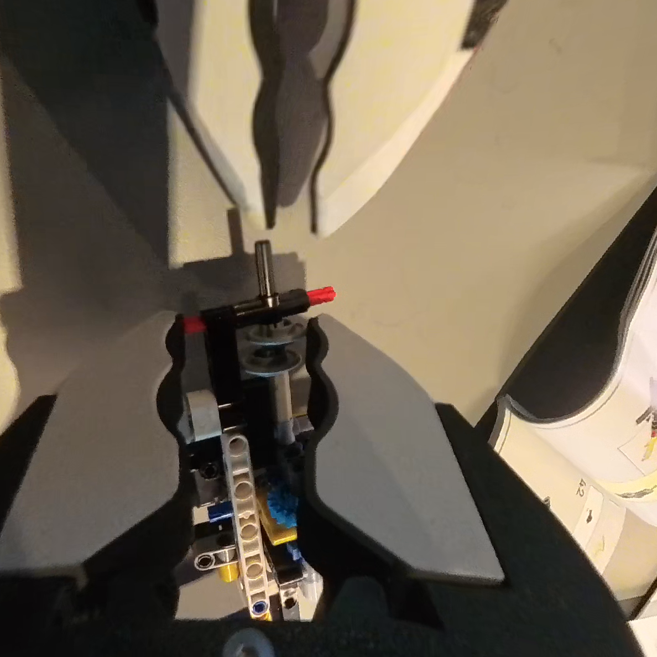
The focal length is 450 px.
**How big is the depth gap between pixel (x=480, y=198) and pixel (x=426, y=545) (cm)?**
Roughly 13.3 centimetres farther from the camera.

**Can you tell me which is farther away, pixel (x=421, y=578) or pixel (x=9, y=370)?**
The more distant is pixel (x=9, y=370).

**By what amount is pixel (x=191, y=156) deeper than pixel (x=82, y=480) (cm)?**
Around 7.8 centimetres deeper.

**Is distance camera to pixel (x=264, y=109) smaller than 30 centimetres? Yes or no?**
yes

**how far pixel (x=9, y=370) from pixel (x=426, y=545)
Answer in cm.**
Roughly 13.7 centimetres in a straight line.

